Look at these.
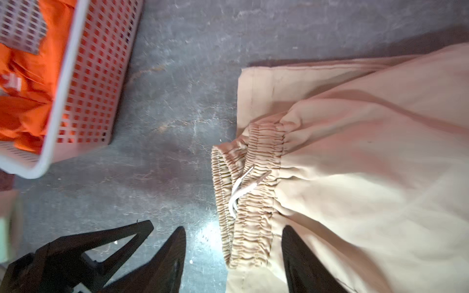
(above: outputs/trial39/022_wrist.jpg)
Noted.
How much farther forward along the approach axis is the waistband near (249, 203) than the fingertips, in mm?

70

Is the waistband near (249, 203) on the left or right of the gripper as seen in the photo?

right

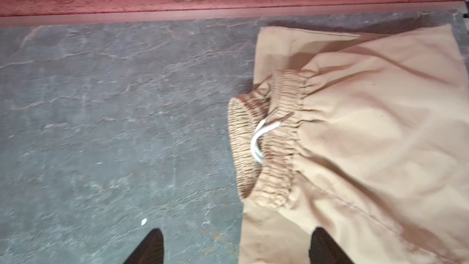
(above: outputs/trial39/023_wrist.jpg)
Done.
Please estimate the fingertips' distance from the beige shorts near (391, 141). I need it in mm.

245

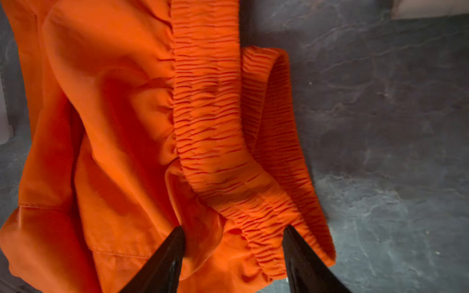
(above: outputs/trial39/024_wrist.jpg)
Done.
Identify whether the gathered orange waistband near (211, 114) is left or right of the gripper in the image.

left

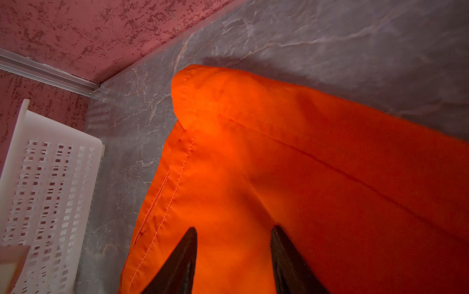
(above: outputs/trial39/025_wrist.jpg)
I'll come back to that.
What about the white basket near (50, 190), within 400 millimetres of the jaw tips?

yes

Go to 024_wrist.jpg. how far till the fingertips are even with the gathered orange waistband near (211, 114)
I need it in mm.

35

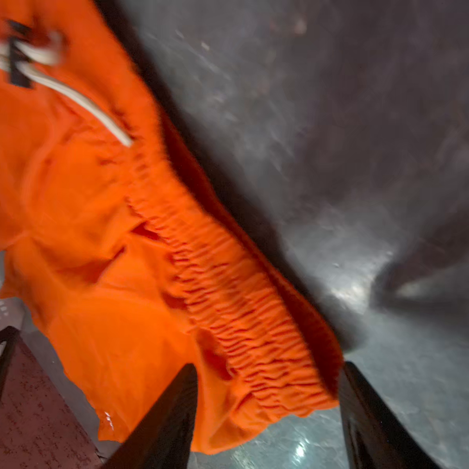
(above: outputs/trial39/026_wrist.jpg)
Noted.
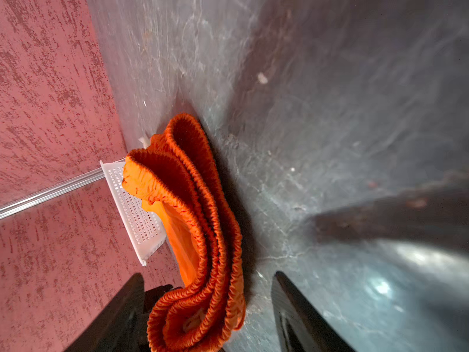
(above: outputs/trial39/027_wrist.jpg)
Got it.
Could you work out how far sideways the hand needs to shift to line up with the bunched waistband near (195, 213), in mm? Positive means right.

-5

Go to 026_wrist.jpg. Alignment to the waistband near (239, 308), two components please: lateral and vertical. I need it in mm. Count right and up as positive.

(-11, 1)

